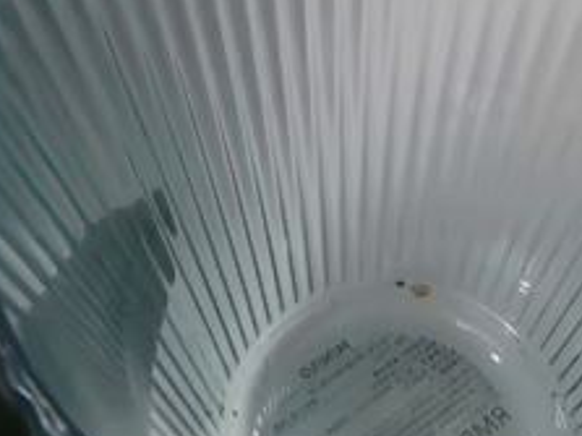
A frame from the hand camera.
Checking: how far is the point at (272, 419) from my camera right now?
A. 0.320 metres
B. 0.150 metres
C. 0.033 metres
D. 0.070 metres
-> B
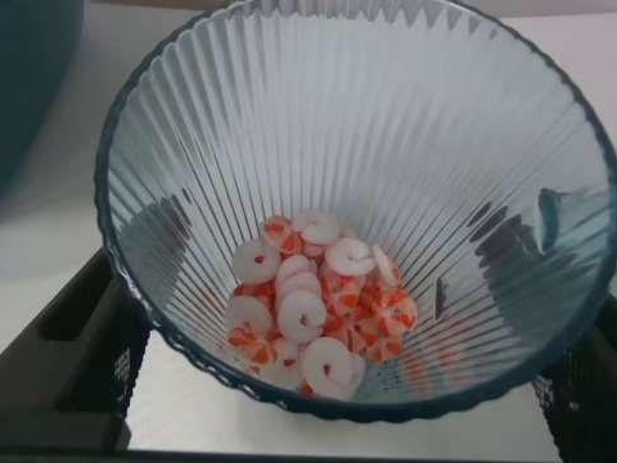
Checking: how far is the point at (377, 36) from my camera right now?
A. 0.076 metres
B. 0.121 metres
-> B
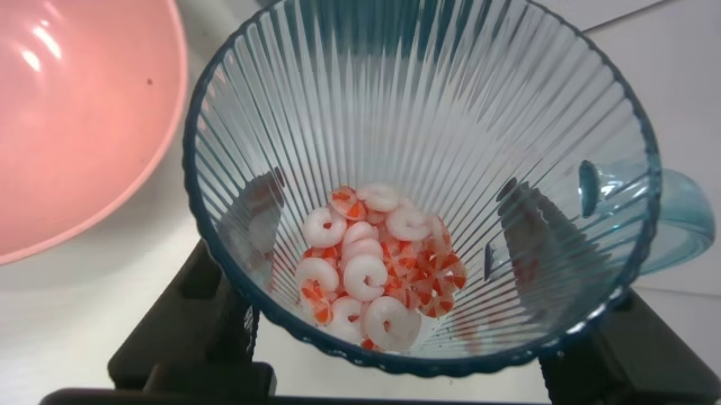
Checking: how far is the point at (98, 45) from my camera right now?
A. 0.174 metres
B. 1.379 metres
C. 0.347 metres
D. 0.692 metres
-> A
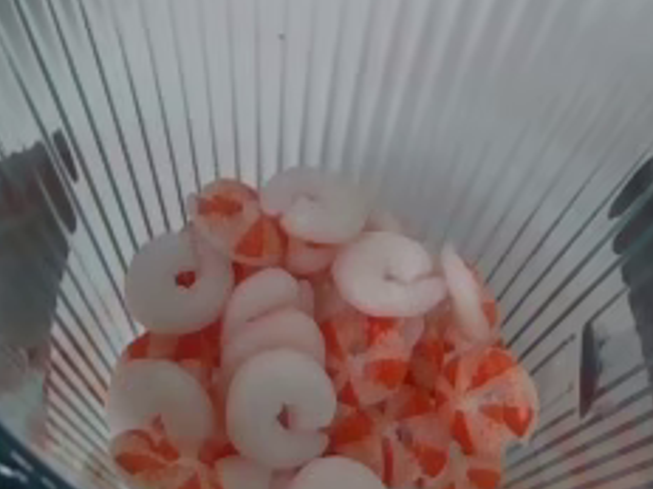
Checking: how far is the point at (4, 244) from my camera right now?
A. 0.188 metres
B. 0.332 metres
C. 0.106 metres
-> C
